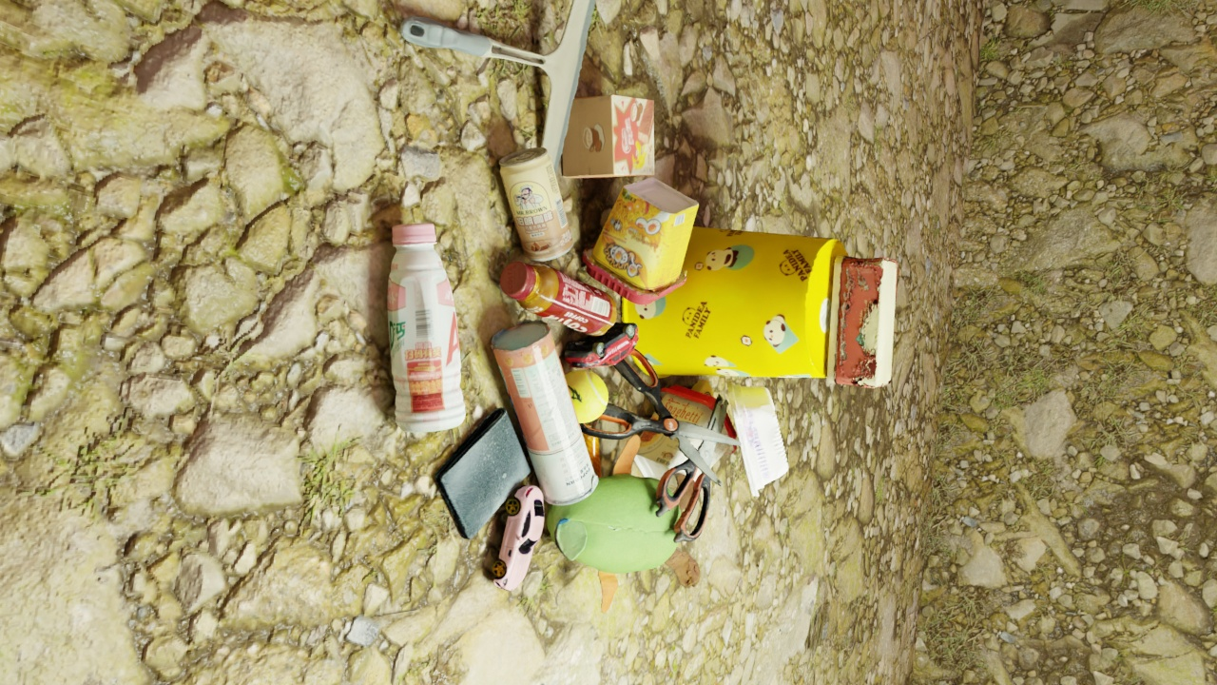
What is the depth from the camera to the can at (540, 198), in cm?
97.3
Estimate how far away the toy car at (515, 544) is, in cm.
100.6
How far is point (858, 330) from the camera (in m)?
1.09
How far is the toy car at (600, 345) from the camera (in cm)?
110.9
